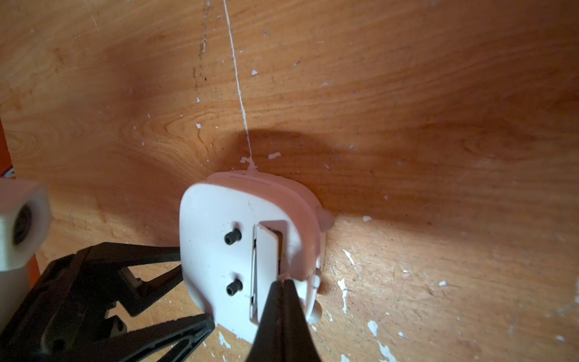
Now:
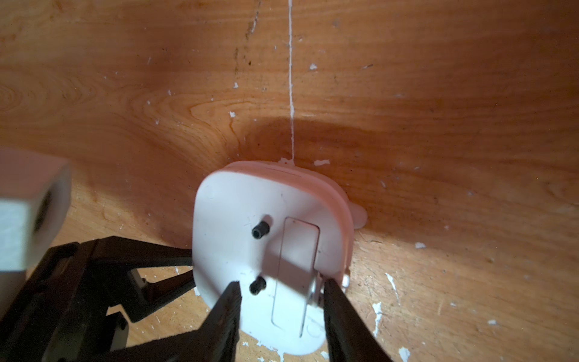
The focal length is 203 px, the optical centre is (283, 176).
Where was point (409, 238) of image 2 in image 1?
[356, 213]
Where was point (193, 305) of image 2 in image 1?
[192, 306]
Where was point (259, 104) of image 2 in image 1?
[218, 113]
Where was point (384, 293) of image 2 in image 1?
[345, 269]
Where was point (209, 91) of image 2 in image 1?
[178, 109]
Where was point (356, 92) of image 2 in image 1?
[291, 87]
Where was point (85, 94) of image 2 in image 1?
[87, 130]
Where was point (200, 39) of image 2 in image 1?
[166, 66]
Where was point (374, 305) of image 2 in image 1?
[339, 282]
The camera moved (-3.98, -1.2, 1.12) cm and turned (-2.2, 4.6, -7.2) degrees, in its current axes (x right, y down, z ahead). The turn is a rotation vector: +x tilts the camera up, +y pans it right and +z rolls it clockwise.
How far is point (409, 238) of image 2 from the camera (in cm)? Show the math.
In image 1: (356, 213)
Lens distortion: small
With the camera's turn undone = (356, 213) rotated by (2.2, -4.6, 7.2) degrees = (333, 212)
Parallax in x = 333 - 409 = -76 px
Pixels from centre = 333 - 283 = 50 px
Depth = (focal length * move right - pixels from centre * move ahead) / parallax = (203 * (-3.98) - 50 * 1.12) / (-76) = (-807.94 - 56) / (-76) = -863.94 / (-76) = 11.4 cm
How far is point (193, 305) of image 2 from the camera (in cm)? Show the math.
In image 1: (192, 306)
Lens distortion: small, but non-square pixels can throw off triangulation
Depth by eye ~ 19.3 cm
